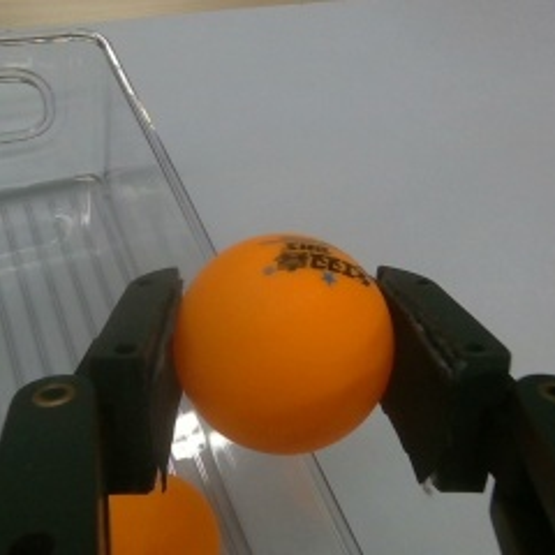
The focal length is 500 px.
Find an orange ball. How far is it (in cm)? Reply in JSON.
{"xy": [285, 322], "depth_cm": 6.7}
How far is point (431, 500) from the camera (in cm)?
19.0
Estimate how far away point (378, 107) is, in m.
0.31
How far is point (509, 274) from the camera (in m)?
0.26
